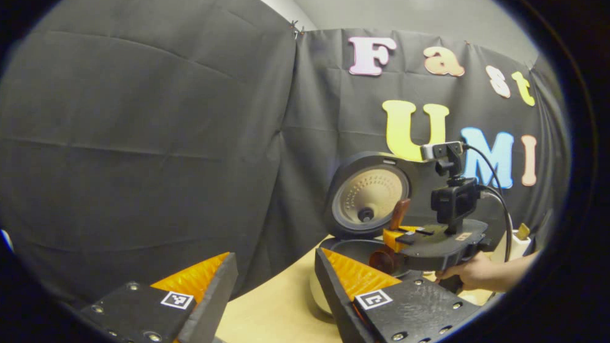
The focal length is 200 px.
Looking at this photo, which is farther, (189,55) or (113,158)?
(189,55)

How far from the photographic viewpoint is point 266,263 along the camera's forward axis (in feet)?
3.788

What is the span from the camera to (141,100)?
0.418m

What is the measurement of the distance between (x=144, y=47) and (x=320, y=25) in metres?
3.358

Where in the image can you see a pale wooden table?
[276, 324]

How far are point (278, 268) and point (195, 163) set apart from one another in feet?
3.239

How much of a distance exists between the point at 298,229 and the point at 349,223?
1.972 feet

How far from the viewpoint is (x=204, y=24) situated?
529mm

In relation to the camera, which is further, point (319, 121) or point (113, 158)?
point (319, 121)

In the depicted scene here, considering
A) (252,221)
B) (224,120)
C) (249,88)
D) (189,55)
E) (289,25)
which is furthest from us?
(289,25)

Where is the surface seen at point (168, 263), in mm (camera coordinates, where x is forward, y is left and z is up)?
(558, 512, -434)

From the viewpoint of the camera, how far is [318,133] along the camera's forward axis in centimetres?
106.1

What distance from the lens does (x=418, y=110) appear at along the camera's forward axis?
87.8 cm

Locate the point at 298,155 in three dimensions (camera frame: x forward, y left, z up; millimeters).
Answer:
(1076, 33, 101)

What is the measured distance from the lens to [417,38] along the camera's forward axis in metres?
0.868

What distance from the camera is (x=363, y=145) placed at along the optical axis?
97.3 cm

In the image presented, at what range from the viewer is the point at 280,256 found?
1173 millimetres

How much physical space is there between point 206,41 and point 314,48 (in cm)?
83.2
